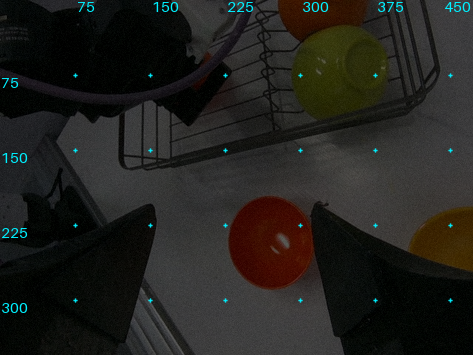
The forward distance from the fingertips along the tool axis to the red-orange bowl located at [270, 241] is 4.1 inches.
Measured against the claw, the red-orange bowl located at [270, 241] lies right.
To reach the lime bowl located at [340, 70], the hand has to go right.
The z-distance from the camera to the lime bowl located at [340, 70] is 11.2 inches.
